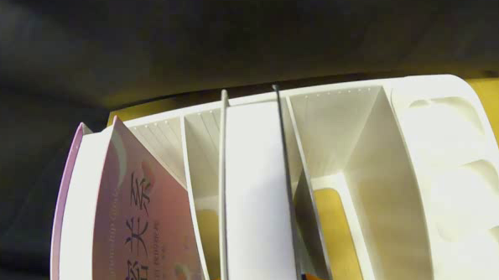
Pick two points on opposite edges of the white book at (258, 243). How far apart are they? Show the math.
Actual size ≈ 3.3 cm
Edges: (221, 247), (295, 241)
Size in the image = sqrt((295 - 221)^2 + (247 - 241)^2) = 74 px
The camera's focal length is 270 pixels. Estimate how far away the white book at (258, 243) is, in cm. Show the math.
Depth = focal length * actual size / size in the image = 270 * 3.3 / 74 = 12.0 cm
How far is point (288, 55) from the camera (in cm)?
29.7
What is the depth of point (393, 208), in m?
0.24
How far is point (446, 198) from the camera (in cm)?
20.1
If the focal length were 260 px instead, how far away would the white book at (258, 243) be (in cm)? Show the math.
Depth = focal length * actual size / size in the image = 260 * 3.3 / 74 = 11.6 cm
